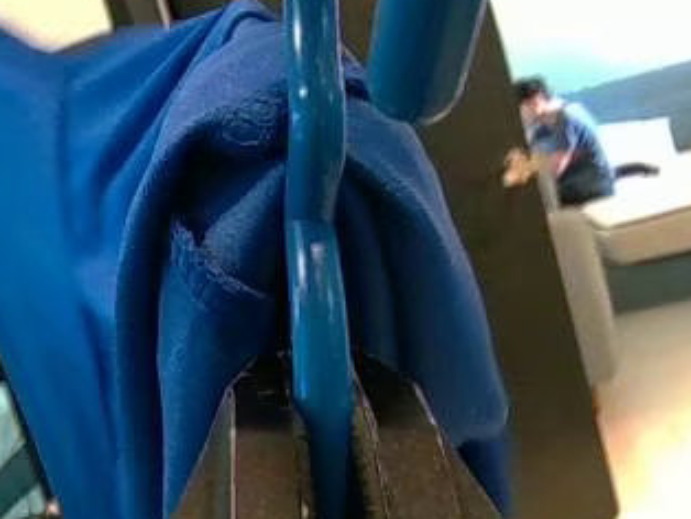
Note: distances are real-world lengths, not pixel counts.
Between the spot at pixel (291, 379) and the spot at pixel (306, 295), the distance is 8 mm.
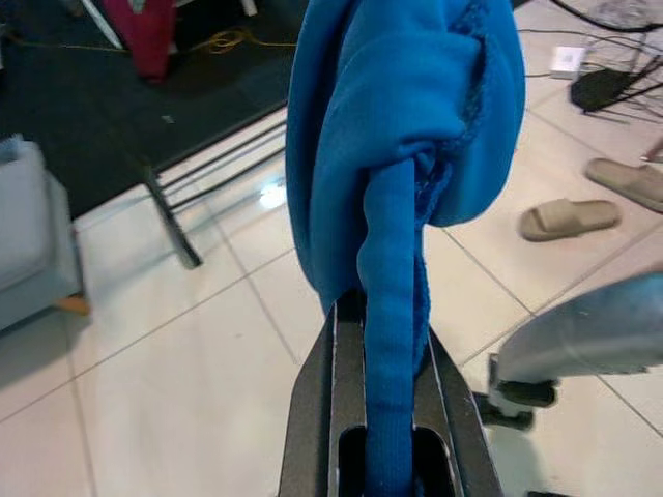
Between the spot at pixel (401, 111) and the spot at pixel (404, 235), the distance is 26 mm.
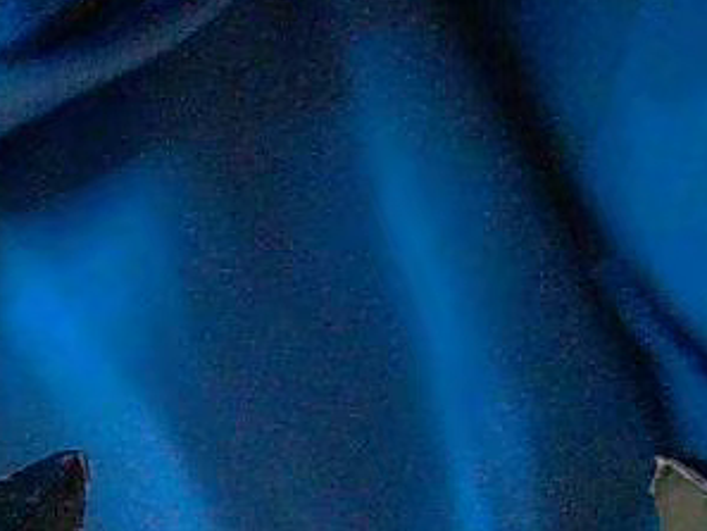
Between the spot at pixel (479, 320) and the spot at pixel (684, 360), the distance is 25 mm.
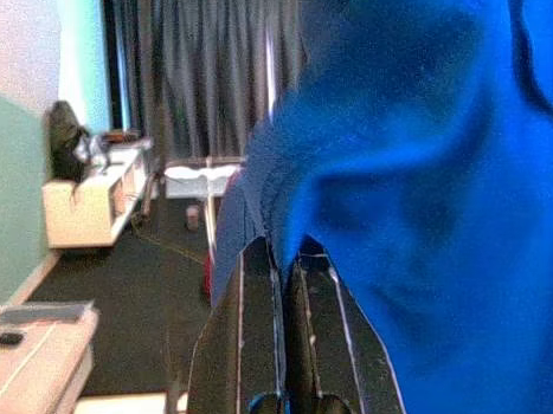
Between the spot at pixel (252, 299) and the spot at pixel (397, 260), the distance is 47 mm.
